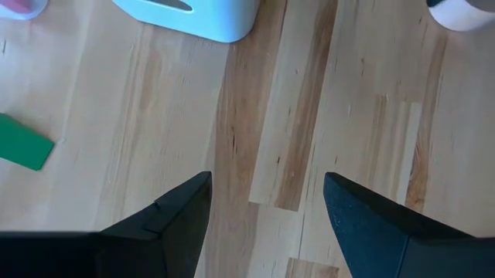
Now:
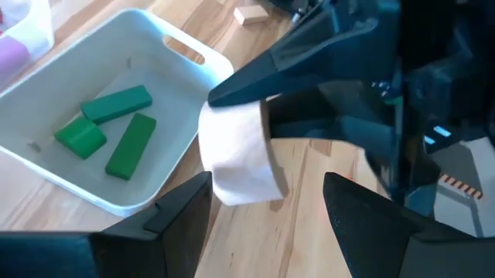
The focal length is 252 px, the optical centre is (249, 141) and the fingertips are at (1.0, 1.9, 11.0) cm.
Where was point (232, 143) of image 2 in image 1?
out of view
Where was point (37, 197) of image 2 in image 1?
[143, 41]
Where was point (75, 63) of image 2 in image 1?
out of view
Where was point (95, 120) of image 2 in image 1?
out of view
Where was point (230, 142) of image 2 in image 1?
out of view
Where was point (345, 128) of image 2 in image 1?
out of view
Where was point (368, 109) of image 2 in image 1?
out of view
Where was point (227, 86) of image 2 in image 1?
out of view
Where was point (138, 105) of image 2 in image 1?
out of view
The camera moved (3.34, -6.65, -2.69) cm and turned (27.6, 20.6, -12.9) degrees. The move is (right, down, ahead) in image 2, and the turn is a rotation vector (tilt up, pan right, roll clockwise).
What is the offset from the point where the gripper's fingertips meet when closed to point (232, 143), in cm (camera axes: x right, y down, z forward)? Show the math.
Same point in image 1: out of view, so can't triangulate
Depth ≈ 11.6 cm
Right of the camera = (x - centre x) * depth / focal length = (232 - 249) * 11.6 / 252 = -0.8 cm
Down from the camera = (y - centre y) * depth / focal length = (143 - 141) * 11.6 / 252 = 0.1 cm
From the fingertips = (right, down, depth) - fingertips = (-0.8, 0.1, 11.6) - (1.0, 1.9, 11.0) = (-1.8, -1.8, 0.6) cm
Is that point where the fingertips would close? maybe
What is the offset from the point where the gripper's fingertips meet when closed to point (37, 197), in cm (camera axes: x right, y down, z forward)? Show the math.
Same point in image 1: (143, 41)
Lens distortion: small
Corrected for the turn = (143, 41) rotated by (-27.6, -20.6, 12.9) degrees = (47, 125)
Disparity in y = 125 - 197 = -72 px
Pixels from centre = 125 - 141 = -16 px
Depth = (focal length * move down - pixels from centre * move ahead) / disparity = (252 * (-6.65) - (-16) * (-2.69)) / (-72) = (-1675.8 - 43.04) / (-72) = -1718.84 / (-72) = 23.9 cm
Right of the camera ≈ -20.4 cm
Down from the camera ≈ 5.4 cm
From the fingertips = (right, down, depth) - fingertips = (-20.4, 5.4, 23.9) - (1.0, 1.9, 11.0) = (-21.4, 3.5, 12.9) cm
Is that point where the fingertips would close? no
